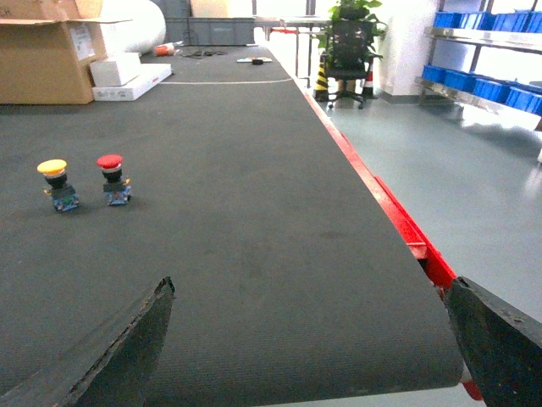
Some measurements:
Find the real distance, not the image one, between the spot at <201, 125> and the spot at <334, 259>. I need it in millimeters. Just the number.
Answer: 660
Distance of the spot at <62, 293> from the lens? I need it in millimeters. Just the number.
Answer: 395
Could you estimate how far the spot at <334, 259> is from the camera? I need it in millimeters. Just the number.
Answer: 451
How far from the spot at <235, 221> is the spot at <419, 247>? I need it in millimeters. Just the number.
Answer: 274
Based on this photo, what's the distance between the spot at <481, 376> and the spot at <231, 345>? I need it in millimeters. Just the number.
Answer: 286
For the spot at <201, 125> and the spot at <235, 221>, whose distance to the camera is larger?
Answer: spot at <201, 125>
Give me the range from the camera to the spot at <231, 345>. I need it in millimeters. Just the number.
Answer: 341
